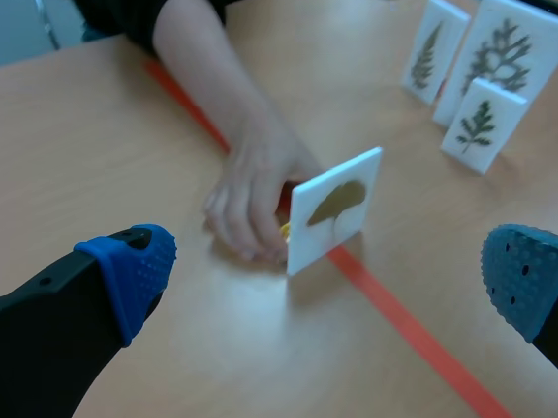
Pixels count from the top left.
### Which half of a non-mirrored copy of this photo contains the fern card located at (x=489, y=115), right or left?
Right.

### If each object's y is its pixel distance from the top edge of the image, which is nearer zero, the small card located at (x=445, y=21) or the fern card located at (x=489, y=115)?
The small card.

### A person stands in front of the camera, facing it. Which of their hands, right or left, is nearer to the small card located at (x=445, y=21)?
Left.

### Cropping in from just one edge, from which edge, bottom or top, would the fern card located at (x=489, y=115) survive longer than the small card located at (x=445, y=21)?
Top.

